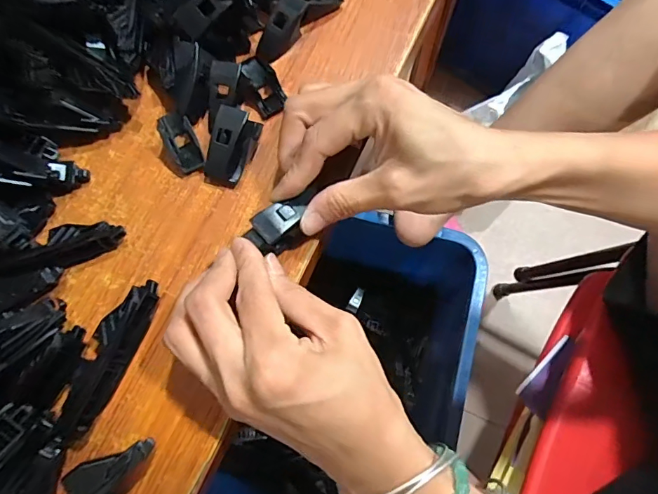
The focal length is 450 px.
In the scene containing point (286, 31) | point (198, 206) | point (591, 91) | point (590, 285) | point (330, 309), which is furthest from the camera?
point (590, 285)

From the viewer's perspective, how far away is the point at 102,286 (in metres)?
0.252

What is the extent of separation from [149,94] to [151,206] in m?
0.075

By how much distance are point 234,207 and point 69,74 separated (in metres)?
0.120

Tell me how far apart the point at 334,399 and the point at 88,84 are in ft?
0.740

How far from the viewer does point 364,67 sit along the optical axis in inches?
11.30

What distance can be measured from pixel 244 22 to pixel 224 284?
180 millimetres

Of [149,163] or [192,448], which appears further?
[149,163]

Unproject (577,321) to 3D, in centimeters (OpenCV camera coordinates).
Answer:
(28.7, 8.5, 52.3)

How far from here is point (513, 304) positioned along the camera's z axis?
2.684 feet

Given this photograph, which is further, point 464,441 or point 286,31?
point 464,441

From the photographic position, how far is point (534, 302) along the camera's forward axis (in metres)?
0.797

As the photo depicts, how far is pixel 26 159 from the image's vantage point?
0.795 ft

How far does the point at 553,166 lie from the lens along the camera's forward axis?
22.1 centimetres

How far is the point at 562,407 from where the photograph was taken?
0.422m

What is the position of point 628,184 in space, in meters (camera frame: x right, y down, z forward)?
(0.156, -0.032, 0.236)

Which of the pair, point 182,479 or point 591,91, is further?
point 591,91

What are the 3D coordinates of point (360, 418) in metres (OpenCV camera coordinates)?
(0.013, 0.072, 0.191)

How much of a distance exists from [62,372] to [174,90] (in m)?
0.169

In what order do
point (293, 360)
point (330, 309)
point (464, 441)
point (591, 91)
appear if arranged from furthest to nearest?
point (464, 441), point (591, 91), point (330, 309), point (293, 360)

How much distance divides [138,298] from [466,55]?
0.817 m

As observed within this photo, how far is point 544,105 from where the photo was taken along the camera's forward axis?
1.335 ft

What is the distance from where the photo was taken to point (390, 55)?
289mm
